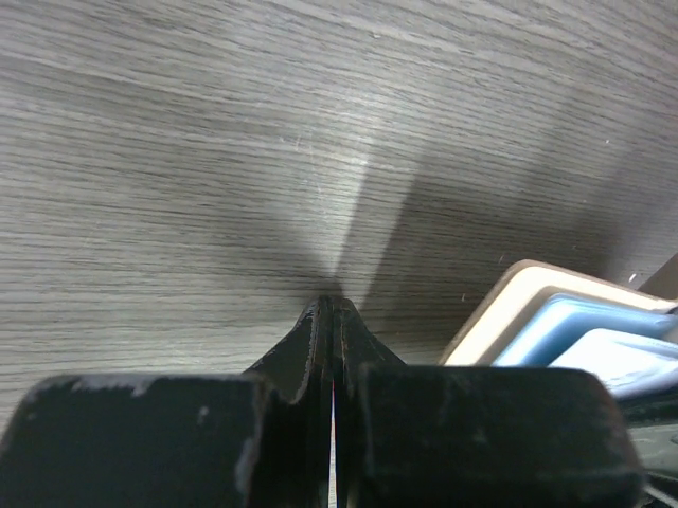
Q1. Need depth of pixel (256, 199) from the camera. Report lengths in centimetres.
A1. 12.4 centimetres.

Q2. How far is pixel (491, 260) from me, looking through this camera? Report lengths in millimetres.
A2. 175 millimetres.

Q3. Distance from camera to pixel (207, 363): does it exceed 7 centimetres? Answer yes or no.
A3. Yes.

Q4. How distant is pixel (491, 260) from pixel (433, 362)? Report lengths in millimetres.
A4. 55 millimetres.

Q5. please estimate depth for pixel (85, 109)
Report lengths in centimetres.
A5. 9.7 centimetres.

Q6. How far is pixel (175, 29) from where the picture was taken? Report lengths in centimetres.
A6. 9.6 centimetres.

